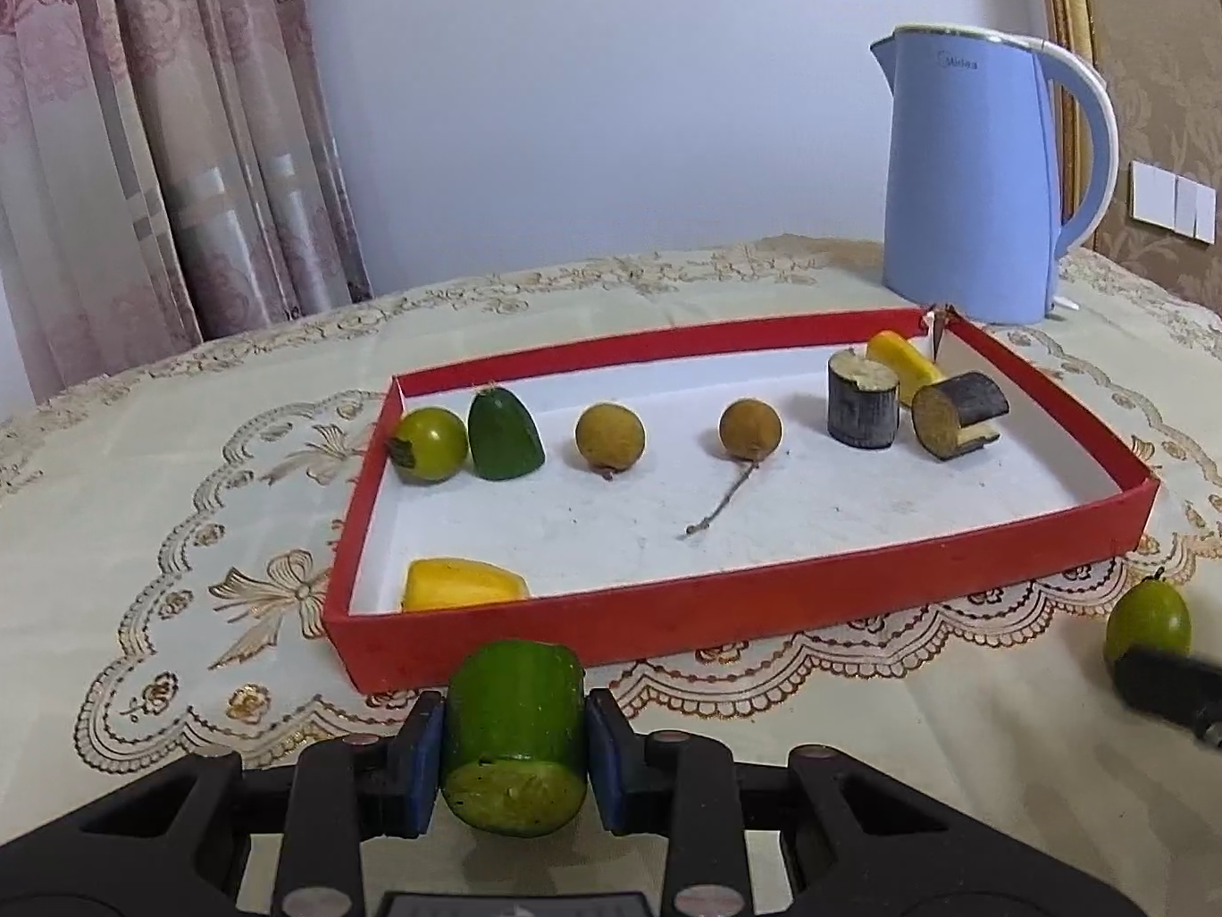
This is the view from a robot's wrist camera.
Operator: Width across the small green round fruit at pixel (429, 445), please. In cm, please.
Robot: 3.5
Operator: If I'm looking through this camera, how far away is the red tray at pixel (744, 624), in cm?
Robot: 19.6
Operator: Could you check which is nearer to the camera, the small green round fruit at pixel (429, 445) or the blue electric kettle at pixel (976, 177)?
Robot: small green round fruit
